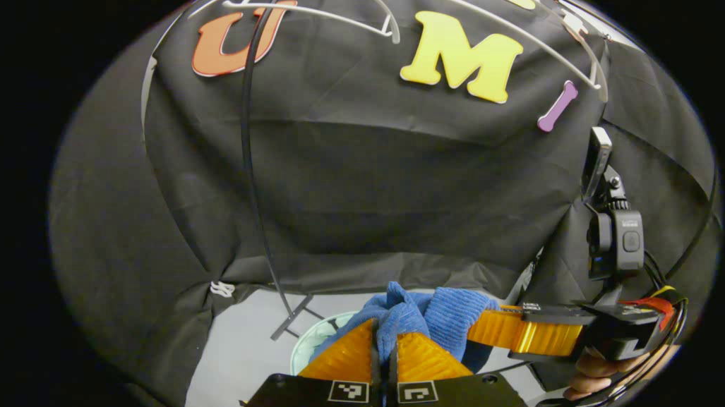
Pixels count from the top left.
camera to pixel [385, 209] distance pls
[cm]
78.5 cm
Which is the more faraway one, pixel [362, 240] or pixel [510, 167]?
pixel [362, 240]
distance camera pixel [218, 279]
[cm]
86.2 cm
What's the range from the camera to pixel [408, 98], in cm?
54.8 cm
Compute the depth of pixel [566, 197] in camera coordinates. [cm]
67.2 cm
Give me the range from the camera to pixel [471, 123]. [cm]
58.6 cm
